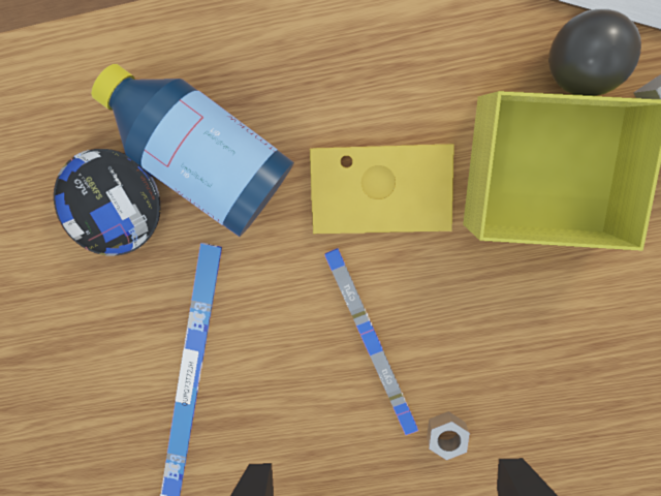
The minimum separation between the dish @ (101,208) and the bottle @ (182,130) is 1.1 cm.
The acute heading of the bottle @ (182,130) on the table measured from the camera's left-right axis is 37°.
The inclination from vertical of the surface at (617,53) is 81°.
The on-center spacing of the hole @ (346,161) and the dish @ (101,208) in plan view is 19.3 cm.
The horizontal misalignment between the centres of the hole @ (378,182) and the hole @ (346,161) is 3.0 cm.
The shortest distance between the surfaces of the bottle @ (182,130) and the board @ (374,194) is 1.5 cm.
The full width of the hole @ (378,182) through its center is 2.7 cm.
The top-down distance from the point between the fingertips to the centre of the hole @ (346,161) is 5.3 cm.
